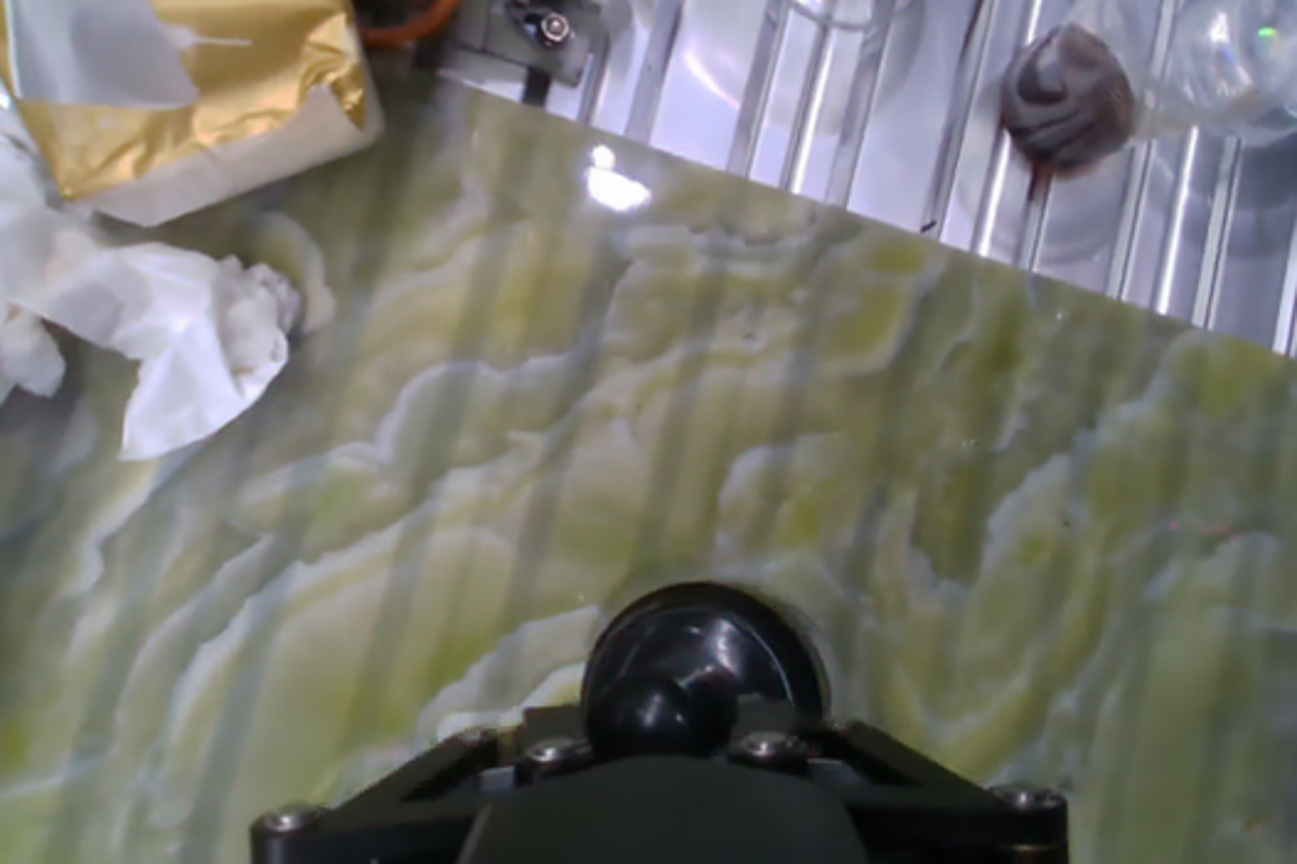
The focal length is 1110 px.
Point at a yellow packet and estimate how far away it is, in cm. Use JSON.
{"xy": [190, 84], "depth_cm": 32.1}
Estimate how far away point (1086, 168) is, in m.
0.45
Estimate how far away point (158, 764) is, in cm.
35.9
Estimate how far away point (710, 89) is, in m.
0.42
